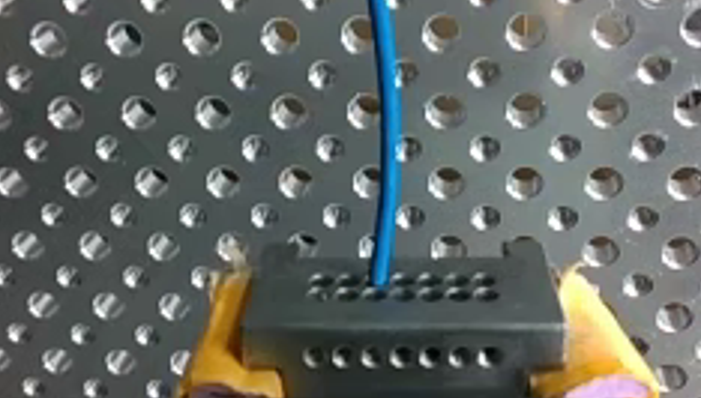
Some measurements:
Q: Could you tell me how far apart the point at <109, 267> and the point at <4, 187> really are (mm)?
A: It's about 36 millimetres.
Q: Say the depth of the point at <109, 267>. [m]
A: About 0.262 metres.
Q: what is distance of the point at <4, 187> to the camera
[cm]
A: It's about 25.6 centimetres away.
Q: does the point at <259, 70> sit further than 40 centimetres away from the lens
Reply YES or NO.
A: NO
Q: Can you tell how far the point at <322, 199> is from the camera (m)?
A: That's 0.242 metres.
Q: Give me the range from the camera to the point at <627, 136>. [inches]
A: That's 8.7 inches.
